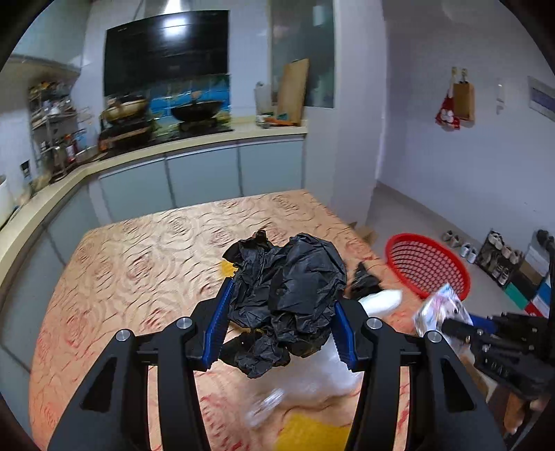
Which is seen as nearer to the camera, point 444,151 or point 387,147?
point 444,151

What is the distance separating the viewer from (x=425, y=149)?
5.320 feet

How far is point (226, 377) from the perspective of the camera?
188mm

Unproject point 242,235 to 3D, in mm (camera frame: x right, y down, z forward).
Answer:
(-67, 10, 410)

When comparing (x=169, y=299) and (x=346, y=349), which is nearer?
(x=346, y=349)

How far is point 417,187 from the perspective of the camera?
185.2cm

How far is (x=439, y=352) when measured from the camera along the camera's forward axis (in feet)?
0.159

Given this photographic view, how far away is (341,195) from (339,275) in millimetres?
1041

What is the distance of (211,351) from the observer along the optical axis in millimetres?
64

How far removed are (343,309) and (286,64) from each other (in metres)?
1.471

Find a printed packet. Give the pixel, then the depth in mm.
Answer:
(439, 307), 156 mm

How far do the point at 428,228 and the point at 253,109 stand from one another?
1.847 meters

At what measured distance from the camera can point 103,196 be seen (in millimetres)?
785

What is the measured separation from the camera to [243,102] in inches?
52.91

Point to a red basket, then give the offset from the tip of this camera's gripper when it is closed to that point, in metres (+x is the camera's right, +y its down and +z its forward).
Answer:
(428, 269), offset (0.365, 0.058, 0.283)

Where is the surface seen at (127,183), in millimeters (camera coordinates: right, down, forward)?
(-710, -227, 820)

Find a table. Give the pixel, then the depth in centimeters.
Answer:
(139, 271), 31.9 centimeters

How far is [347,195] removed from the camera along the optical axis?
109.4 centimetres

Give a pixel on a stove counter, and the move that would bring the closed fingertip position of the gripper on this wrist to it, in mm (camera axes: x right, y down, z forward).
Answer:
(194, 134), offset (-425, -533, 837)

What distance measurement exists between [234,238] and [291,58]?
1.238 metres

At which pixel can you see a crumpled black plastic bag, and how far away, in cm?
(291, 295), 9.1 cm

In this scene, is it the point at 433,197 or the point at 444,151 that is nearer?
the point at 444,151
